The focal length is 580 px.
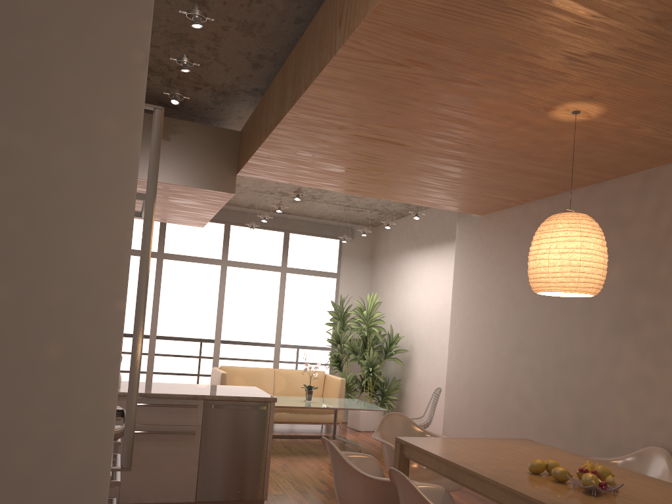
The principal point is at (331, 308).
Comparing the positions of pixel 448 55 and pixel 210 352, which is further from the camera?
pixel 210 352

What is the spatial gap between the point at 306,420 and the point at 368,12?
6.33 meters

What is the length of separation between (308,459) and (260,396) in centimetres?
216

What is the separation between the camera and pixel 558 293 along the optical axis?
11.1ft

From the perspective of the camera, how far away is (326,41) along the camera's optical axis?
9.74ft

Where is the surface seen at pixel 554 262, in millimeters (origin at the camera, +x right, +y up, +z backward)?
(1177, 244, -3064)

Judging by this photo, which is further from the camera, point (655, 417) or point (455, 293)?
point (455, 293)

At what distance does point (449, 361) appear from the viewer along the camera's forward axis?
21.0ft

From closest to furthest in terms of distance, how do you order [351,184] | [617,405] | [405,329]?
[617,405] < [351,184] < [405,329]

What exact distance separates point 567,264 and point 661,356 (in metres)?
1.45

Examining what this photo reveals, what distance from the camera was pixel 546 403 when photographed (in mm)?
4924

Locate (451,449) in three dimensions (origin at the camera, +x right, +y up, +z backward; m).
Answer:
(0.71, -0.84, -3.46)

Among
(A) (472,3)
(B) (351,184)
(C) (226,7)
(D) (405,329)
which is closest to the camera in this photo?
(A) (472,3)

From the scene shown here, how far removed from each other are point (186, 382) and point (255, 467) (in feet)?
16.8

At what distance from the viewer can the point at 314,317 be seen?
33.1 feet

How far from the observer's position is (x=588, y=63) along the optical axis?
2693 millimetres

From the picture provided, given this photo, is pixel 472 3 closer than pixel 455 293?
Yes

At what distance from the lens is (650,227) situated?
13.4ft

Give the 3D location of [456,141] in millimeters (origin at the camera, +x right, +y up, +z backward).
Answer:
(838, 1120, -3889)

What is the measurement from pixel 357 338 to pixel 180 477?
482 cm

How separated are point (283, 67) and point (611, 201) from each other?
2.66 m

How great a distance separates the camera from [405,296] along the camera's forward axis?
910 centimetres

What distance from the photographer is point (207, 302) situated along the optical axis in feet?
31.1
